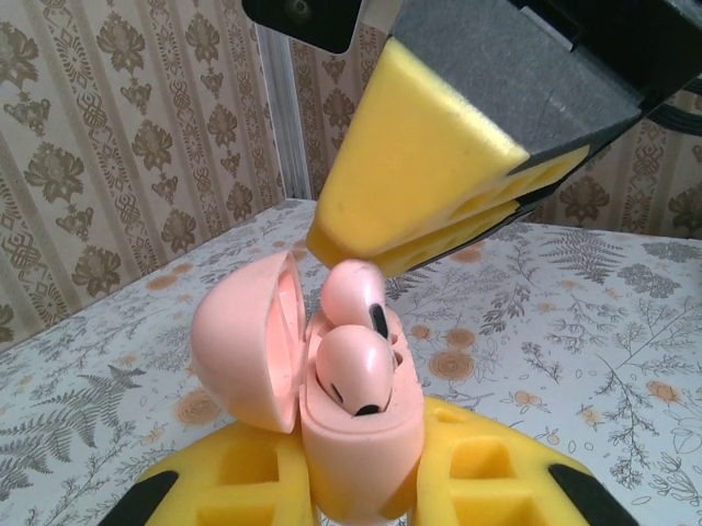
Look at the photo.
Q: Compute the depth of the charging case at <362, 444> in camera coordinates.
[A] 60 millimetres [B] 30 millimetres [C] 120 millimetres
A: A
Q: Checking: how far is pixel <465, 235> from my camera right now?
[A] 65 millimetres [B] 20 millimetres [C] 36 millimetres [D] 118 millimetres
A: D
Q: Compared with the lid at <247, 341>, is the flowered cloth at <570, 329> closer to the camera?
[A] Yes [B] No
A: B
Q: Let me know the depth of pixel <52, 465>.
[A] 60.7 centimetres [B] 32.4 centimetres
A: B
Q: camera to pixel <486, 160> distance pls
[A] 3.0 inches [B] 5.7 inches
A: A
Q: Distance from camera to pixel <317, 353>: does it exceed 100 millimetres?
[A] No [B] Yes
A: A
